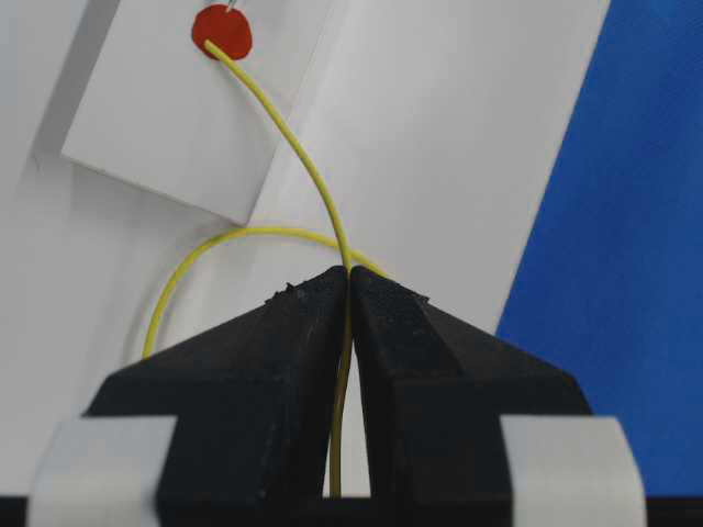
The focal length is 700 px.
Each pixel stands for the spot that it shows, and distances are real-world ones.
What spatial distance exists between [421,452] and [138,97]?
15.3 centimetres

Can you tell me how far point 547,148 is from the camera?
23.3 cm

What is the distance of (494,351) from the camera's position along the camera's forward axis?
0.092 meters

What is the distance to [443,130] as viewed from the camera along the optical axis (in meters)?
0.227

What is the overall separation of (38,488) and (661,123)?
23.6cm

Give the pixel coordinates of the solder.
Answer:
(298,144)

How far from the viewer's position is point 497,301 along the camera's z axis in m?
0.232

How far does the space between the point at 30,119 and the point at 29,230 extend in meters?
0.032

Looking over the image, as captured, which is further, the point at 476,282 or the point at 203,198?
the point at 476,282

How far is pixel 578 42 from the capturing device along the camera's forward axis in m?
0.234

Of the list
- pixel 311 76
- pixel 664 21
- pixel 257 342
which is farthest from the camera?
pixel 664 21

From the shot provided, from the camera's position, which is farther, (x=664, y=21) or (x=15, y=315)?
(x=664, y=21)

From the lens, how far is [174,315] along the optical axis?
0.212 meters

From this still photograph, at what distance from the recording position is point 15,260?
0.666 feet

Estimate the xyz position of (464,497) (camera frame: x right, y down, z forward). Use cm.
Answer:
(1.1, 2.1, 6.2)

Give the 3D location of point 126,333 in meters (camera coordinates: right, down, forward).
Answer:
(-0.064, 0.022, 0.209)

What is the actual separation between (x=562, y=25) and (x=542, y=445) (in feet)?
0.651

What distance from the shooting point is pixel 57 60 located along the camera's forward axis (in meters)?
0.203
